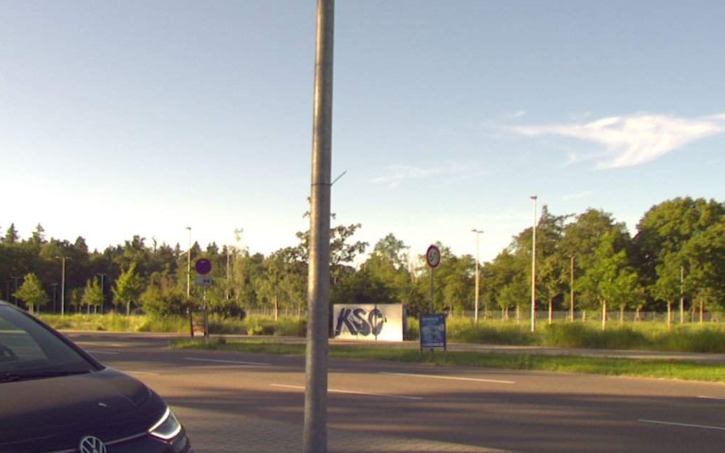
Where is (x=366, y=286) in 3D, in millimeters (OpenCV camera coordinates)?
(106, 2506, 31199)

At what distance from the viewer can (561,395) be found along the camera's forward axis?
11800 mm

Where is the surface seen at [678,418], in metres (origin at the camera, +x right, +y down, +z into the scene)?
(3.91, 2.36, 9.54)

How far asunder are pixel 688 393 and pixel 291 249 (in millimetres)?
21164

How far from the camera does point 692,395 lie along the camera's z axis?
1235 cm

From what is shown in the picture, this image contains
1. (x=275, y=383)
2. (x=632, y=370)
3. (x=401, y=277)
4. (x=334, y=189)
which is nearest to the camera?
(x=334, y=189)

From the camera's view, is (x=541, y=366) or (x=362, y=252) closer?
(x=541, y=366)

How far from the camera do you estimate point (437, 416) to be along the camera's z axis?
29.8 feet

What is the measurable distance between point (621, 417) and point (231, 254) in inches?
1963

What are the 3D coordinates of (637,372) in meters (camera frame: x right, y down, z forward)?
(5.77, 3.05, 16.11)

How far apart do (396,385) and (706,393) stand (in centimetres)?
495

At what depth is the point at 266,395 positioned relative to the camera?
11.0 m

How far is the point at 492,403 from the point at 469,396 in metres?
1.01

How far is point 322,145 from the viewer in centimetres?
622

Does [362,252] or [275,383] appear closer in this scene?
[275,383]

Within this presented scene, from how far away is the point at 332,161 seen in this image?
6272 millimetres

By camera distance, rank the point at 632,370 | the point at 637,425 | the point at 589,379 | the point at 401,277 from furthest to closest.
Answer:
the point at 401,277 > the point at 632,370 > the point at 589,379 > the point at 637,425

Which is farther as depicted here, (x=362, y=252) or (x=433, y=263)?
(x=362, y=252)

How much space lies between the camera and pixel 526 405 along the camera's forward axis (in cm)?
1046

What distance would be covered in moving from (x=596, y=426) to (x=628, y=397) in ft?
11.1

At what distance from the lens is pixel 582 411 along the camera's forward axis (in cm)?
1007

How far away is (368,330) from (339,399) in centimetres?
1819

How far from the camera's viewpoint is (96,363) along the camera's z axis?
4449 millimetres
